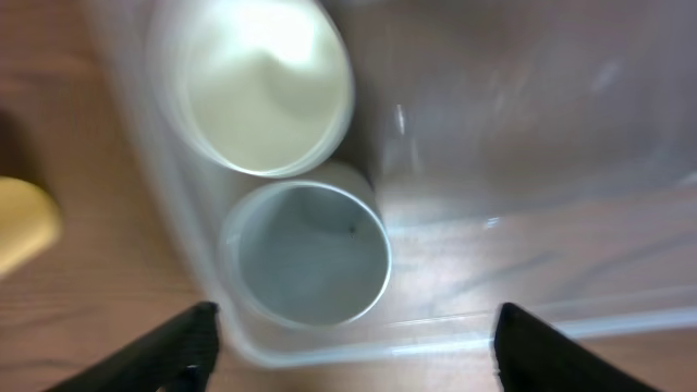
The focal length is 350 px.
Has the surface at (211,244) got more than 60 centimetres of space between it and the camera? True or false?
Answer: false
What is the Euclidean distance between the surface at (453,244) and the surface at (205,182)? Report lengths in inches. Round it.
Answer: 7 inches
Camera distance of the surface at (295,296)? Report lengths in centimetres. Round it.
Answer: 19 centimetres
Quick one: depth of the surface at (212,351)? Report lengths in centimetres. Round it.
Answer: 10 centimetres
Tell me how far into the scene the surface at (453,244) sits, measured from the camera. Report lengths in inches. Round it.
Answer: 10 inches
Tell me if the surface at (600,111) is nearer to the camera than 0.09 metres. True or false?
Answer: false
